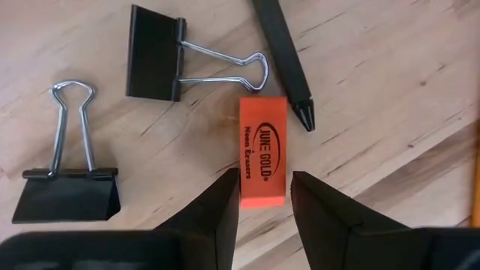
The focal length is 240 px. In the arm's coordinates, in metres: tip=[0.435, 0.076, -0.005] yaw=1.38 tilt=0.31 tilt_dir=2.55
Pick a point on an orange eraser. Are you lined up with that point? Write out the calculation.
Orange eraser: pixel (262, 109)
Where the gripper would land: (268, 176)
Error right in the image ≈ -0.005 m
Error up in the image ≈ 0.028 m
Image right, in the arm's axes = (cos(yaw), sin(yaw)) = (cos(1.38), sin(1.38)) = (0.190, 0.982)
Image up, in the arm's axes = (-sin(yaw), cos(yaw)) = (-0.982, 0.190)
Move = error right × image right + error up × image up = -0.005 × (0.190, 0.982) + 0.028 × (-0.982, 0.190) = (-0.028, 0.000) m
New position = tip + move = (0.435, 0.076) + (-0.028, 0.000) = (0.407, 0.076) m
Length of the move = √((-0.028)² + 0.000²) = 0.028 m
Lined up (within 0.02 m)? 0.028 ≥ 0.02, so no
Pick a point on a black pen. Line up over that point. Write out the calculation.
Black pen: pixel (268, 12)
Where the gripper would land: (268, 176)
Error right in the image ≈ -0.003 m
Error up in the image ≈ 0.066 m
Image right, in the arm's axes = (cos(yaw), sin(yaw)) = (cos(1.38), sin(1.38)) = (0.190, 0.982)
Image up, in the arm's axes = (-sin(yaw), cos(yaw)) = (-0.982, 0.190)
Move = error right × image right + error up × image up = -0.003 × (0.190, 0.982) + 0.066 × (-0.982, 0.190) = (-0.065, 0.010) m
New position = tip + move = (0.435, 0.076) + (-0.065, 0.010) = (0.370, 0.086) m
Length of the move = √((-0.065)² + 0.010²) = 0.066 m
Lined up already (within 0.02 m)? 0.066 ≥ 0.02, so no
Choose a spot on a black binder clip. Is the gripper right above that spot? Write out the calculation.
Black binder clip: pixel (70, 194)
Where the gripper would land: (268, 176)
Error right in the image ≈ -0.080 m
Error up in the image ≈ -0.004 m
Image right, in the arm's axes = (cos(yaw), sin(yaw)) = (cos(1.38), sin(1.38)) = (0.190, 0.982)
Image up, in the arm's axes = (-sin(yaw), cos(yaw)) = (-0.982, 0.190)
Move = error right × image right + error up × image up = -0.080 × (0.190, 0.982) + (-0.004) × (-0.982, 0.190) = (-0.011, -0.079) m
New position = tip + move = (0.435, 0.076) + (-0.011, -0.079) = (0.424, -0.003) m
Length of the move = √((-0.011)² + (-0.079)²) = 0.080 m
Lined up (within 0.02 m)? 0.080 ≥ 0.02, so no
